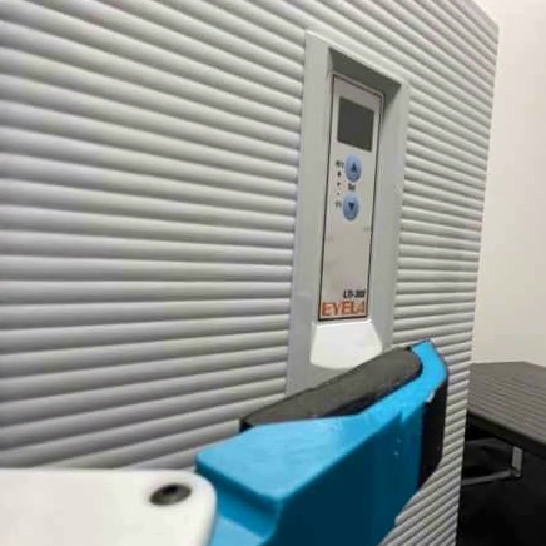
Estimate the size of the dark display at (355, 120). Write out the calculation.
Real size ≈ 2.0 cm
Endpoints: (354, 146), (357, 105)
Size in pixels = √((357 − 354)² + (146 − 105)²) = 41 px
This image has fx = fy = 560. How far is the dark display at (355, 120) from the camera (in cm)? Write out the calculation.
Distance = focal length × real size / size in pixels = 560 × 2.0 / 41 = 27.3 cm
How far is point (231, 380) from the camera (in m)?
0.231
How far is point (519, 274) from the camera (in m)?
0.827
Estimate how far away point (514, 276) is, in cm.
82.2
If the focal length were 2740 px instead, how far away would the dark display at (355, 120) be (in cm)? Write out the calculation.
Distance = focal length × real size / size in pixels = 2740 × 2.0 / 41 = 133.7 cm
